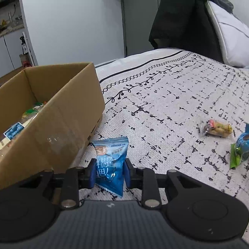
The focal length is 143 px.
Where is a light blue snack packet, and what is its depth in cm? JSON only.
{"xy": [111, 162], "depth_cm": 13.2}
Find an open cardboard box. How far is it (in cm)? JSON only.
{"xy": [66, 118], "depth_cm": 12.9}
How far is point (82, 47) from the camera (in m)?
1.128
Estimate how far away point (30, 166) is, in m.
0.093
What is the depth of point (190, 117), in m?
0.201
